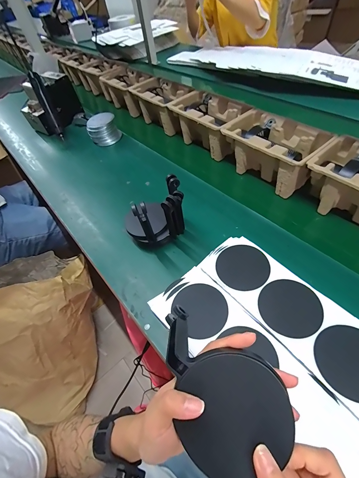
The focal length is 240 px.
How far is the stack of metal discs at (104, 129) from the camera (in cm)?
81.5
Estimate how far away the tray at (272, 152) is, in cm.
59.1
